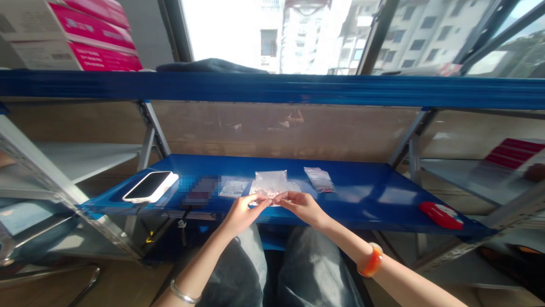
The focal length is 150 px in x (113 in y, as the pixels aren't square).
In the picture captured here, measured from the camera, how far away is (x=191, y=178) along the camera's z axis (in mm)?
543

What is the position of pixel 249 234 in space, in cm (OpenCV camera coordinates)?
(-6.5, 30.7, 42.8)

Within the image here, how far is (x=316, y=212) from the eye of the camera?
0.927ft

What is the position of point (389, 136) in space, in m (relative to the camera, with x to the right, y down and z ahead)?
(0.860, -0.172, 1.105)

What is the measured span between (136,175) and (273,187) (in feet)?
1.819

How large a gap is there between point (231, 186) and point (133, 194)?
302 mm

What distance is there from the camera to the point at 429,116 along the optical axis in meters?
0.599

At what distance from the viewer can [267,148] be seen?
1.378 metres

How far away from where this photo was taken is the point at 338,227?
26.9 centimetres

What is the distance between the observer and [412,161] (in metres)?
0.628

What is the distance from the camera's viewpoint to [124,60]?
26.4 centimetres

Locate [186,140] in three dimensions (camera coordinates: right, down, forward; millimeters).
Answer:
(-765, -159, 1291)

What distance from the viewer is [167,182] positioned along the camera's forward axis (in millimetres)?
487

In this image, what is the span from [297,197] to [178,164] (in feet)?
2.501

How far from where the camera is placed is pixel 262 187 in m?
0.524

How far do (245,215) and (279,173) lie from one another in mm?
128

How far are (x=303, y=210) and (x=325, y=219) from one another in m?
0.041

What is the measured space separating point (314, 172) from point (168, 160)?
731 millimetres
